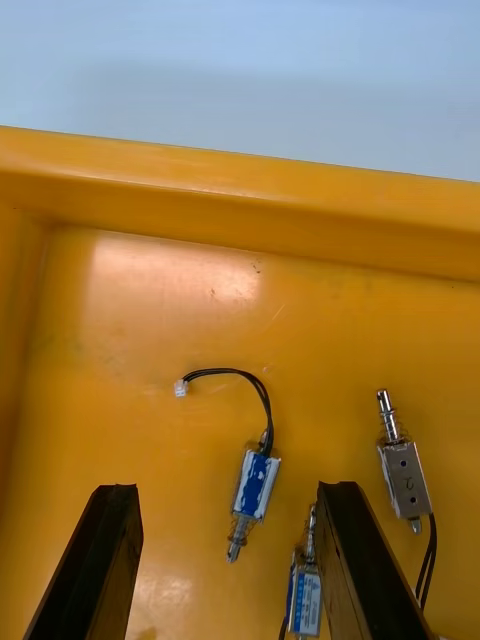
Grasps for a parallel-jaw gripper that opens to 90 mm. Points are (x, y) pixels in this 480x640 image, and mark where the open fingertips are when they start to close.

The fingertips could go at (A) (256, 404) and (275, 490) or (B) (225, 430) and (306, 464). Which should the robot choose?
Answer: B

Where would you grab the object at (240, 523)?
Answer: [[216, 467], [296, 492]]

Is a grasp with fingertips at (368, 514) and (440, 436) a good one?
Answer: Yes

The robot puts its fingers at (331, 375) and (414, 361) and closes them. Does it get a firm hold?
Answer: No

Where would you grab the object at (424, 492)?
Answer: [[353, 465], [437, 448]]

